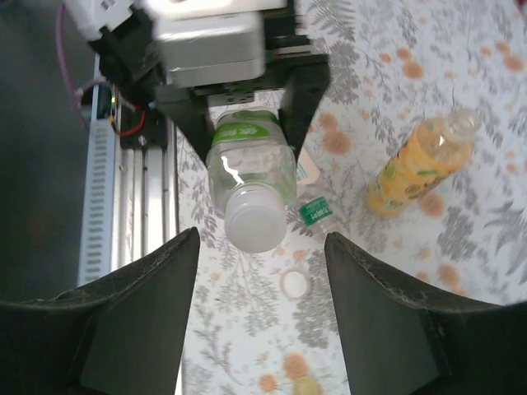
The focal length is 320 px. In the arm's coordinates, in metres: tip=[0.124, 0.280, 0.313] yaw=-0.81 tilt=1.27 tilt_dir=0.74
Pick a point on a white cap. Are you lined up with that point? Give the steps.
White cap: at (255, 211)
Spot straight below the gripper: (257, 255)
Error right in the image ~ -0.003 m
Error up in the image ~ 0.019 m
Image right, in the arm's axes = (cos(yaw), sin(yaw)) = (cos(-0.81), sin(-0.81)) = (0.689, -0.724)
Image up, in the arm's axes = (-sin(yaw), cos(yaw)) = (0.724, 0.689)
Move = error right * image right + error up * image up = -0.003 * (0.689, -0.724) + 0.019 * (0.724, 0.689) = (0.012, 0.015) m
Target = tip + move = (0.124, 0.280) + (0.012, 0.015) = (0.136, 0.295) m
Length of the move = sqrt(0.012**2 + 0.015**2) = 0.019 m
Lined up (within 0.02 m)? 0.019 < 0.02, so yes
